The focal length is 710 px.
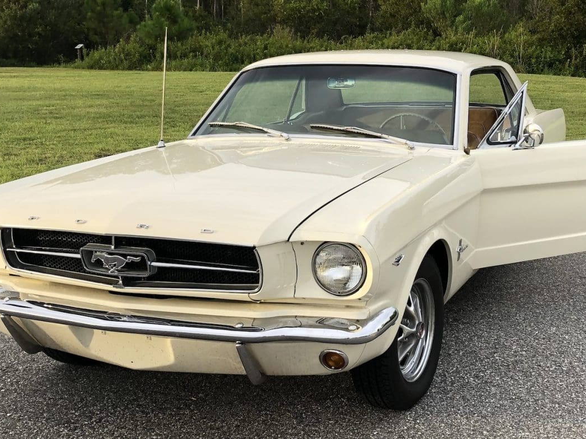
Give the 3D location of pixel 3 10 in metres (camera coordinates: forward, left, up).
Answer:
(39.66, 16.03, 11.58)

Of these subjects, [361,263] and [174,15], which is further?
[174,15]

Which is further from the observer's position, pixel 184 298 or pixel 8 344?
pixel 8 344

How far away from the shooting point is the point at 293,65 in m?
4.22

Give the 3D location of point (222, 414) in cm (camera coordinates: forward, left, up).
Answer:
(301, 30, -82)

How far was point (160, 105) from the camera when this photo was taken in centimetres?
1513

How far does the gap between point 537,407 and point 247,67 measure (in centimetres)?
269

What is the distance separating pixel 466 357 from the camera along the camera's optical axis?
3524 millimetres

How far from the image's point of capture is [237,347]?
95.2 inches

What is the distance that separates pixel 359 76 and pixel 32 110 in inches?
469

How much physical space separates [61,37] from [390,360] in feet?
140

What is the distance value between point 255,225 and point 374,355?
63 cm

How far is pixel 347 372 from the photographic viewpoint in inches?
133

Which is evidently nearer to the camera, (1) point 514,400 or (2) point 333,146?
(1) point 514,400

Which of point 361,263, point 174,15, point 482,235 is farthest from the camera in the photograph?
point 174,15

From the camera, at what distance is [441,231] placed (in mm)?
3070

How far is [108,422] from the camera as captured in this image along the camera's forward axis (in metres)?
2.95

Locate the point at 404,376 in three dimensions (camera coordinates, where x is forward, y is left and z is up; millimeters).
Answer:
(2931, -459, -649)

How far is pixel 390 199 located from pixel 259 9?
52705 millimetres

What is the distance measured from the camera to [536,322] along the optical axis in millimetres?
4005

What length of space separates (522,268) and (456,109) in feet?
5.71

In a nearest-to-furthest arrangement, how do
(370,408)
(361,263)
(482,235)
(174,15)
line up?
(361,263)
(370,408)
(482,235)
(174,15)

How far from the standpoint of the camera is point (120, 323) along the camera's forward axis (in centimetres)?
254
